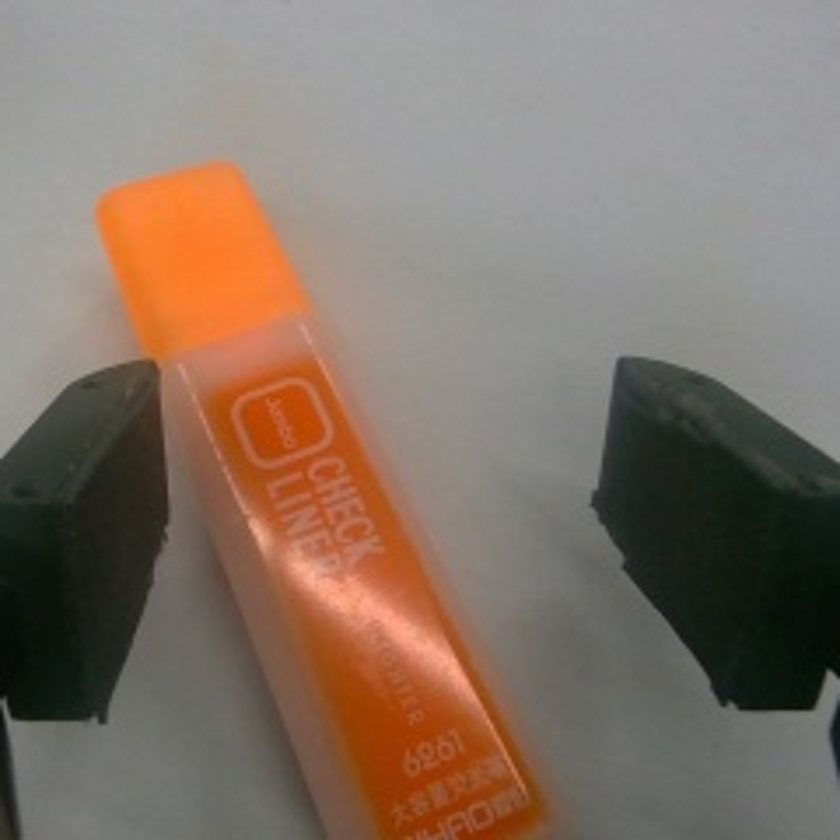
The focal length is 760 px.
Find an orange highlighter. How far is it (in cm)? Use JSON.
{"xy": [418, 771], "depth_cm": 8.2}
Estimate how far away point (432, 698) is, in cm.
8.6
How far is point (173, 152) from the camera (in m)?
0.16
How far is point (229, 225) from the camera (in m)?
0.12
